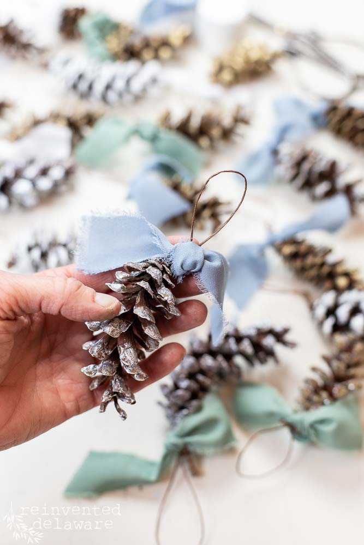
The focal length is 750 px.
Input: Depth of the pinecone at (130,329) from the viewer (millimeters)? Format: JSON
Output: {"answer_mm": 380}
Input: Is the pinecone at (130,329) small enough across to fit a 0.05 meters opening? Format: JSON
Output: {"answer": true}
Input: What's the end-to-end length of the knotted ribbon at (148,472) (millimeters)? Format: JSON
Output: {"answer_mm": 103}
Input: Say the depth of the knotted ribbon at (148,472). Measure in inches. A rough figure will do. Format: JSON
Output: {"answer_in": 17}
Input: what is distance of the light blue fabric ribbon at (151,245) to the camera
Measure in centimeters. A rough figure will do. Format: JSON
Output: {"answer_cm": 39}
